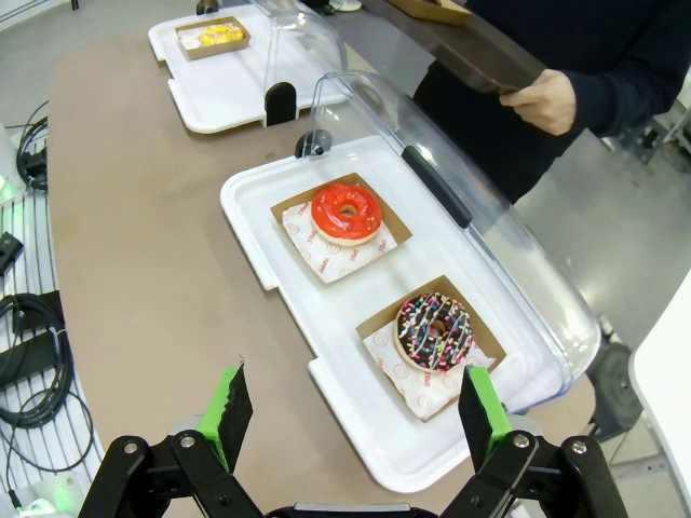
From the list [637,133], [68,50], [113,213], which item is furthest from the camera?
[637,133]

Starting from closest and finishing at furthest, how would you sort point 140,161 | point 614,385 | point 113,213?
point 113,213 → point 140,161 → point 614,385

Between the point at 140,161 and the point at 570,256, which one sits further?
the point at 570,256

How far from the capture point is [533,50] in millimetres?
497

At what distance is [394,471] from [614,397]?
1.07 meters

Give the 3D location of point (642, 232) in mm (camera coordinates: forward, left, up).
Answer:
(2127, -2031, 237)

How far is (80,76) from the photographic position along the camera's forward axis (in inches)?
24.93

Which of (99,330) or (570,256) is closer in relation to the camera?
(99,330)

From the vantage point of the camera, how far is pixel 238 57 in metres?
0.70

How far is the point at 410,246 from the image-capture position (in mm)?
521

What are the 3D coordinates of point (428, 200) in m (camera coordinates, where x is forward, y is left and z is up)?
(0.568, -0.122, 0.100)

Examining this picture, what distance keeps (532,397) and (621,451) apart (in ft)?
4.65

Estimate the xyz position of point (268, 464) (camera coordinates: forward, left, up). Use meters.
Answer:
(0.368, 0.081, -0.206)

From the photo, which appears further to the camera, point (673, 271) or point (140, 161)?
point (673, 271)

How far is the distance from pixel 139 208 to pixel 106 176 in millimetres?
100

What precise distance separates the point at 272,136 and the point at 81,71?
0.51 m

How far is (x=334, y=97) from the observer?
438 mm

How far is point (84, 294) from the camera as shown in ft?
1.38

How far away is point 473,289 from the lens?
49.8cm

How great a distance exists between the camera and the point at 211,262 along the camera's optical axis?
474 mm

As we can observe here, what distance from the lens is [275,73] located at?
0.69 metres

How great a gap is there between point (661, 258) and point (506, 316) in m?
2.48

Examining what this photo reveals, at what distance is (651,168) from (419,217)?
3387 millimetres
